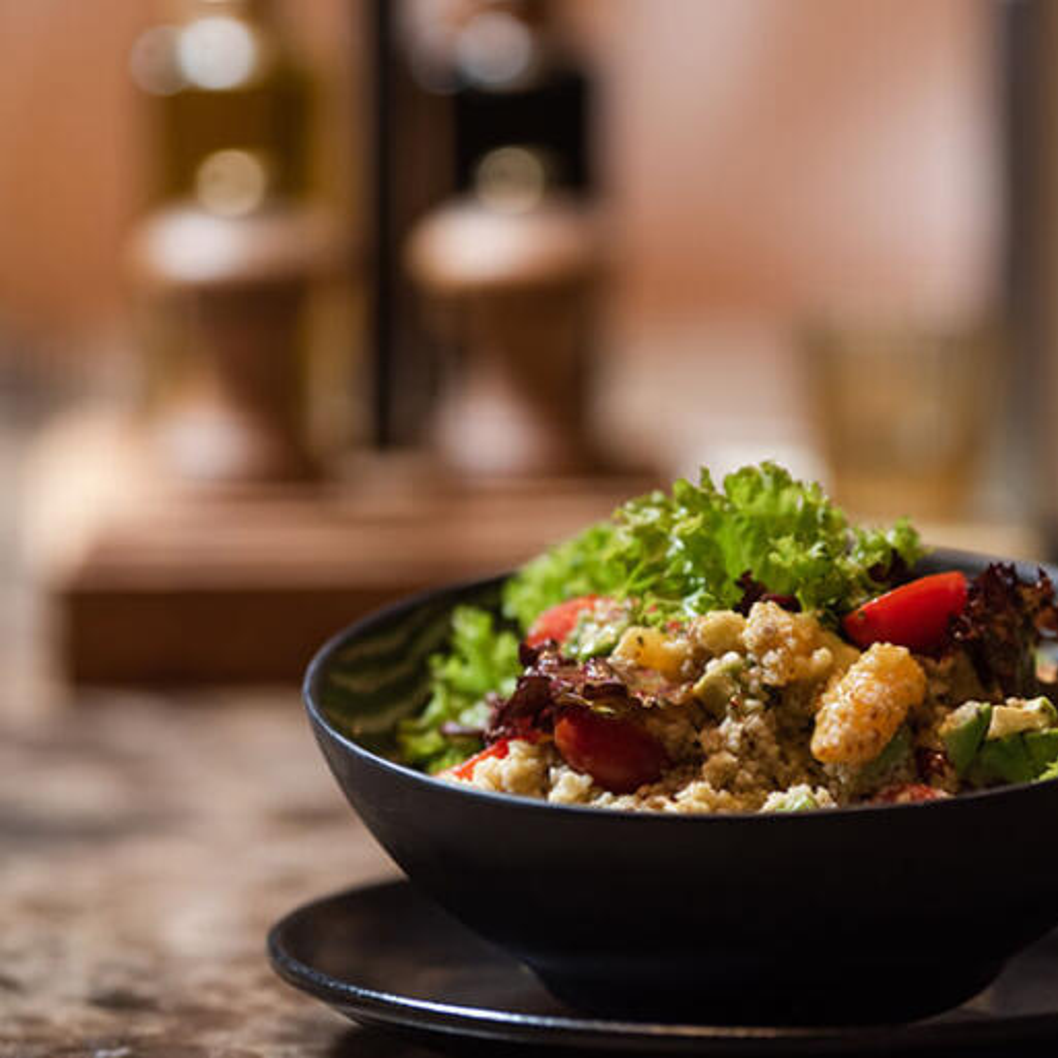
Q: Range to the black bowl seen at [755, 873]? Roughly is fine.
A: approx. 66 centimeters
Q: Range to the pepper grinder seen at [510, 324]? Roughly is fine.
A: approx. 140 centimeters
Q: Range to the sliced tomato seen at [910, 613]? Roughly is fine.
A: approx. 72 centimeters
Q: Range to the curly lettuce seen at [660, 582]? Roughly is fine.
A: approx. 74 centimeters
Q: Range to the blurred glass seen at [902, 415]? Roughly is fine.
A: approx. 153 centimeters
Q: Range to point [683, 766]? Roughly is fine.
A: approx. 69 centimeters
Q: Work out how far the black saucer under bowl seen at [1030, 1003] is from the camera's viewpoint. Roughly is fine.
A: approx. 74 centimeters
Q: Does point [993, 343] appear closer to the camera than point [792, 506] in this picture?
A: nope
